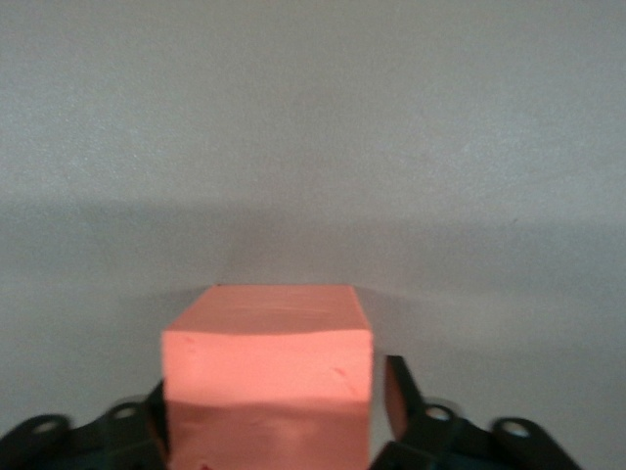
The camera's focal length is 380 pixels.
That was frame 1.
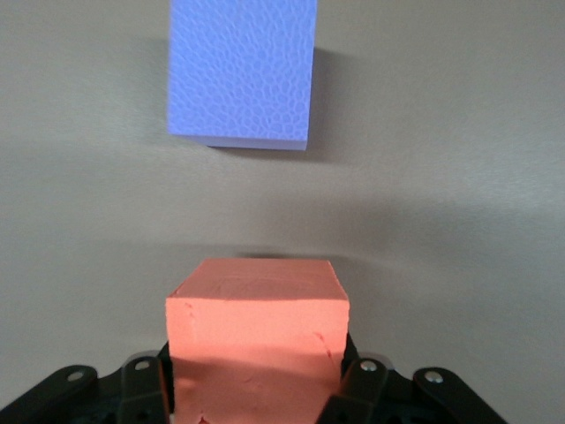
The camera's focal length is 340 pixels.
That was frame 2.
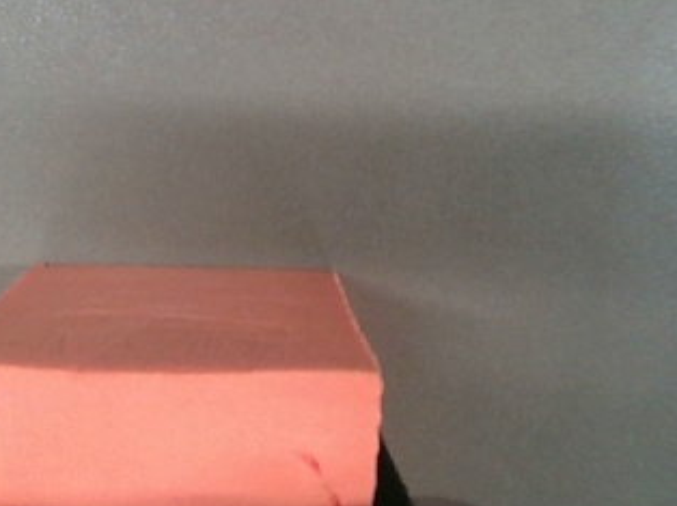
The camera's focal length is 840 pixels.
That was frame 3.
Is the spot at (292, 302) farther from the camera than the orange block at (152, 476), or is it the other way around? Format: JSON {"result": "spot at (292, 302)"}
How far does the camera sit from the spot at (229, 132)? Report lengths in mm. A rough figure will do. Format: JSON {"result_mm": 164}
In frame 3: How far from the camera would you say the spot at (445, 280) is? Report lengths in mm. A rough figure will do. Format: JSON {"result_mm": 175}
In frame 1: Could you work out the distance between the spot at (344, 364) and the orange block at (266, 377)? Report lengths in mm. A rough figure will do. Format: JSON {"result_mm": 23}
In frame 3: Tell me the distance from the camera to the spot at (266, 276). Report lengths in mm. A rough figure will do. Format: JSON {"result_mm": 165}
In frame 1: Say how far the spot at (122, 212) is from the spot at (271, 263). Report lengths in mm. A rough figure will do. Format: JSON {"result_mm": 66}
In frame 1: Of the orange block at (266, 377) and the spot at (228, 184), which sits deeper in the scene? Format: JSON {"result": "spot at (228, 184)"}
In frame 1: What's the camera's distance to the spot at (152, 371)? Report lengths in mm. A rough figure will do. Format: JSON {"result_mm": 167}
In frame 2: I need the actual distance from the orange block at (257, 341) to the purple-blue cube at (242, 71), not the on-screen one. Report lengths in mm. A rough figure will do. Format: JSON {"result_mm": 106}
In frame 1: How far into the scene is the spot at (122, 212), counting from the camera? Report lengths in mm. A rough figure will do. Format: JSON {"result_mm": 159}
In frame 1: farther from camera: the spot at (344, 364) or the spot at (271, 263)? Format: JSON {"result": "spot at (271, 263)"}
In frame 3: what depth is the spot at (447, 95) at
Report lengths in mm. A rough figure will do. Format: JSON {"result_mm": 167}
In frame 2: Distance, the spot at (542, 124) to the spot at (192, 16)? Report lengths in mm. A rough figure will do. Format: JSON {"result_mm": 196}
